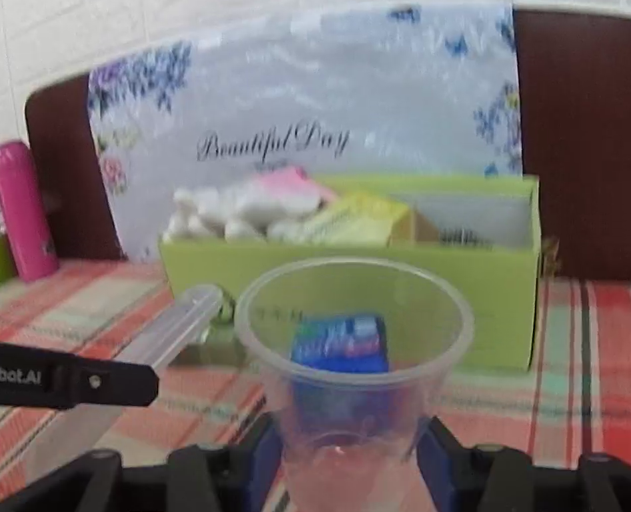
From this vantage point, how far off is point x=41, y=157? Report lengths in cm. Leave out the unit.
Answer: 63.9
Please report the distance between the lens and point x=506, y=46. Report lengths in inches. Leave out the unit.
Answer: 14.5
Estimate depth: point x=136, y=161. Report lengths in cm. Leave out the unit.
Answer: 55.6
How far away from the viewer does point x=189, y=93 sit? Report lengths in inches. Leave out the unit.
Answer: 19.6
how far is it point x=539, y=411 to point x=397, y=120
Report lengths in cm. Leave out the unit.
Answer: 27.6
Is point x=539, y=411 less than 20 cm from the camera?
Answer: no
